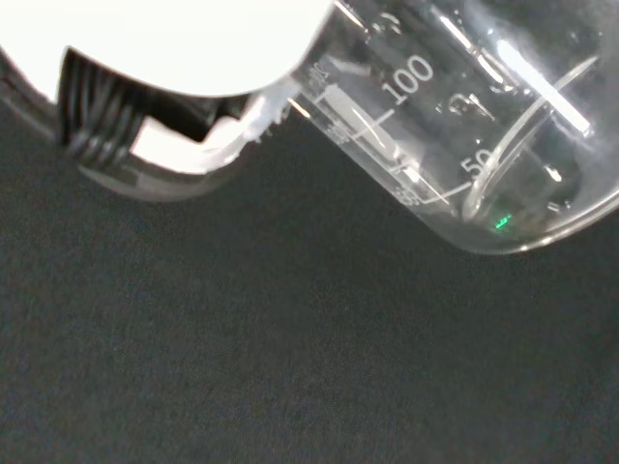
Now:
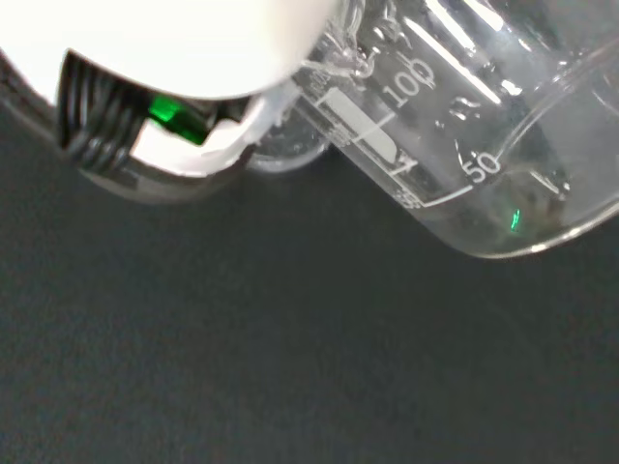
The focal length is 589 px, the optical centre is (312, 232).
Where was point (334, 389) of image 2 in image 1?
[277, 296]
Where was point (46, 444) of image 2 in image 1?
out of view
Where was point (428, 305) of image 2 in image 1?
[372, 209]
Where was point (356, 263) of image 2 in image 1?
[298, 166]
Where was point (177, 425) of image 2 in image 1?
[112, 341]
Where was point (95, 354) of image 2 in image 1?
[10, 272]
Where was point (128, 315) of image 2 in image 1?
[44, 228]
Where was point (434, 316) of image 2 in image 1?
[378, 220]
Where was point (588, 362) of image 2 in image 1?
[522, 258]
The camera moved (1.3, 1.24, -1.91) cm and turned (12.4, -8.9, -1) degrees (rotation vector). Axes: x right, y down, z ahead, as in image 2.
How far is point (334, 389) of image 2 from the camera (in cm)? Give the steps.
Same point in image 1: (277, 296)
Lens distortion: small
With the camera's turn undone = (277, 296) rotated by (-12.4, 8.9, 1) degrees = (367, 431)
Disparity in y = 431 - 389 = 42 px
Pixels from centre = 431 - 232 = 199 px
Depth = (focal length × move down - pixels from centre × move ahead) / disparity = (589 × 1.24 - 199 × (-1.91)) / 42 = (730.36 - (-380.09)) / 42 = 1110.45 / 42 = 26.4 cm
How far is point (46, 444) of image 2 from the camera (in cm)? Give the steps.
Same point in image 1: out of view, so can't triangulate
Estimated depth ≈ 25.7 cm
